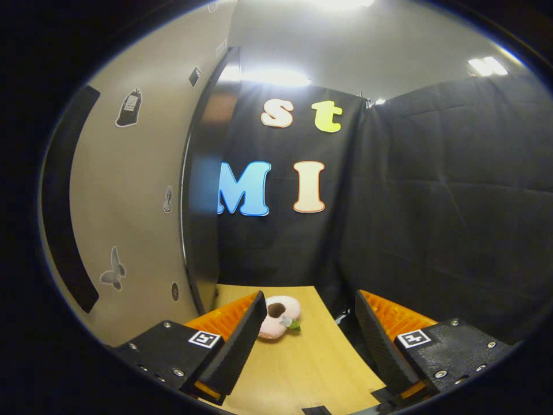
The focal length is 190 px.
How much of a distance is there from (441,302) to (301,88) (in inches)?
63.06

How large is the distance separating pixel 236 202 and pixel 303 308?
2.080ft

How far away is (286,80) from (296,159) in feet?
2.56

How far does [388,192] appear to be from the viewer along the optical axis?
744 mm

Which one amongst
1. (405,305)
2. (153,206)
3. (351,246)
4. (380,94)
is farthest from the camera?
(380,94)

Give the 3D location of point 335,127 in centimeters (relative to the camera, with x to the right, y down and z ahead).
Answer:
(35.4, -58.9, 103.0)

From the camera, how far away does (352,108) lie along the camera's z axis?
3.451 feet

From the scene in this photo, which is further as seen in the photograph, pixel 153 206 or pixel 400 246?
pixel 400 246

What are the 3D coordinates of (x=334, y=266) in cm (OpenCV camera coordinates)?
(31.6, 37.9, 94.9)

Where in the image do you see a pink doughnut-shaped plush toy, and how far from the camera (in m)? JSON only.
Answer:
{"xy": [279, 317], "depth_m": 0.454}

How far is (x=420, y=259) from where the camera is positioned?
1.714ft

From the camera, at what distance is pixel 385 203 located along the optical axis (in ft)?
2.44

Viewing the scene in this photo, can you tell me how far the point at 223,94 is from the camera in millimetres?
412

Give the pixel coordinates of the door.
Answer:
[132,190]

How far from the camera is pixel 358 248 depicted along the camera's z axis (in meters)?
0.84

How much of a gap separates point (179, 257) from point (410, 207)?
81.6 centimetres

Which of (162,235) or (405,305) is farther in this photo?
(405,305)

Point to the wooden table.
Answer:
(299, 369)

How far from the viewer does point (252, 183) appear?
94.6 cm

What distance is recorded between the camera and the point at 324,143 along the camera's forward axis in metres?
1.01
